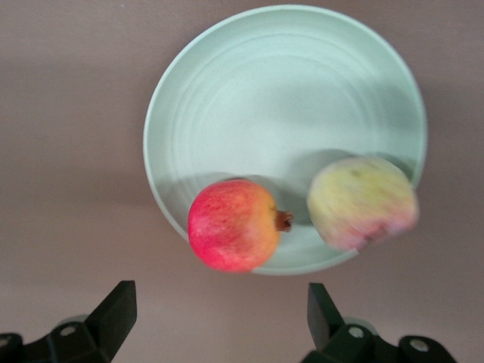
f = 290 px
**Question:** To fix the centring error on the peach, should the camera be rotated left or right?
**Answer:** right

**Question:** Moving the center of a region of interest from the peach over to the red apple-like fruit at pixel [232, 234], is the horizontal move to the left or right?
**Answer:** left

